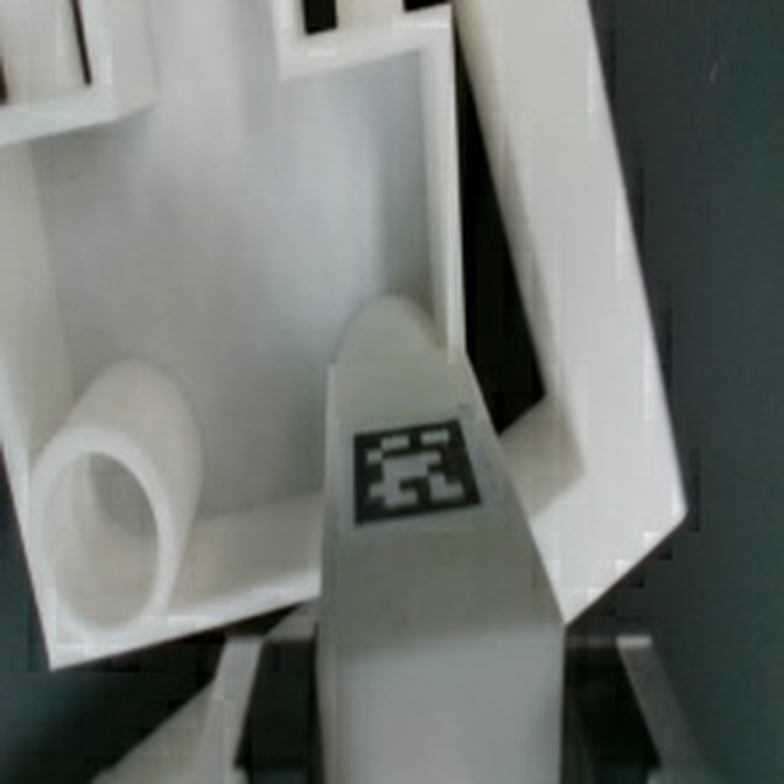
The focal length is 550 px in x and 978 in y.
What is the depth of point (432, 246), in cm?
14.0
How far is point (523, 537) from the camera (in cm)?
8.1
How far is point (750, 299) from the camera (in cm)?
15.9
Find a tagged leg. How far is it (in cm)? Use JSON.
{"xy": [418, 474], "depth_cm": 9.4}
